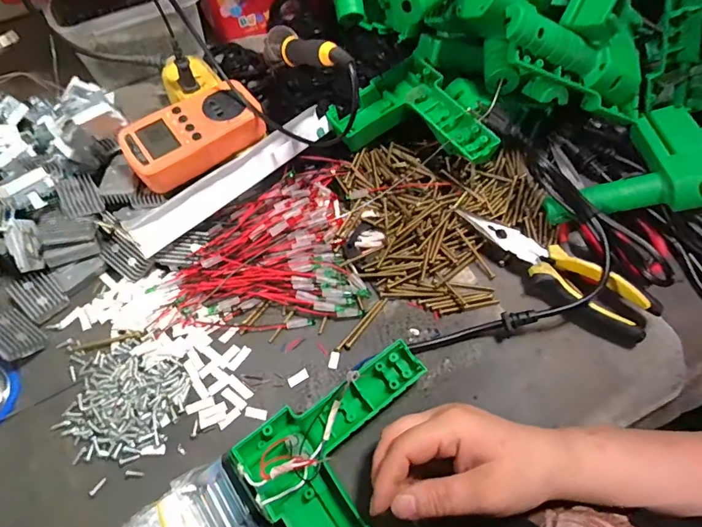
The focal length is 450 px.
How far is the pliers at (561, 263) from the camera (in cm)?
39.7
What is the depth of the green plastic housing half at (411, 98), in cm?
44.2
